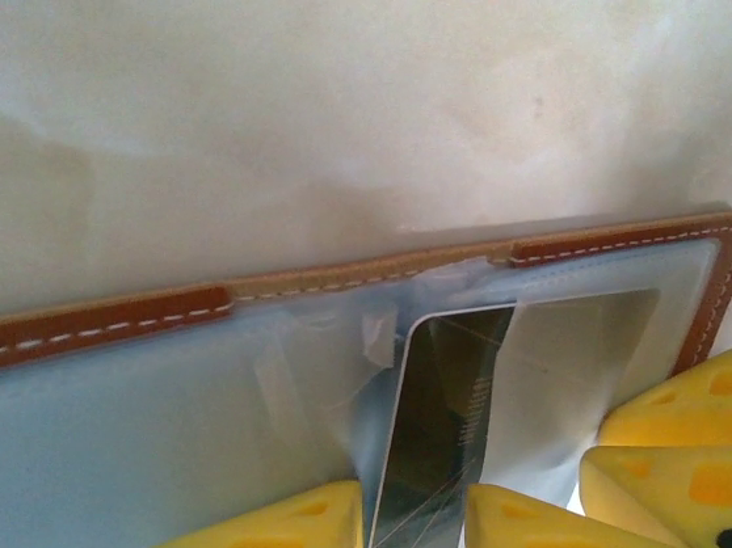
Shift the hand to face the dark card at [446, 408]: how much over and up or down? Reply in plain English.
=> For a straight-on approach to the dark card at [446, 408], shift the end effector 0.5 centimeters to the right and 1.9 centimeters up.
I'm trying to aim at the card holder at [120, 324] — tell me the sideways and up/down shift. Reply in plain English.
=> Aiming the tool tip at the card holder at [120, 324] without moving forward requires 3.7 centimeters to the left and 4.3 centimeters up.
